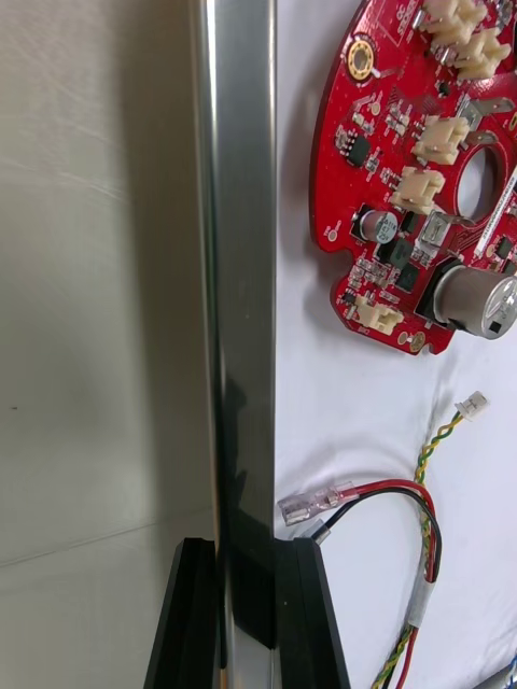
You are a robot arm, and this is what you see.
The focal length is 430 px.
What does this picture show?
It shows a red circuit board and a bundle of coloured wires on a white surface, beside a shiny metal edge with black gripper fingers at the bottom.
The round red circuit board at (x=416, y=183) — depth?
0.120 m.
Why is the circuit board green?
The circuit board is actually red, not green.
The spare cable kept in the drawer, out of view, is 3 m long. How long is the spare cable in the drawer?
The spare cable in the drawer is 3 m long.
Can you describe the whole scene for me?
A red circuit board with cream connectors and a silver cylindrical component lies on a white surface at the upper right, with a bundle of red, black, yellow and green wires below it. A shiny metal strip runs down the middle, with a plain pale greyish surface to its left. Two black gripper fingers reach in from the bottom.
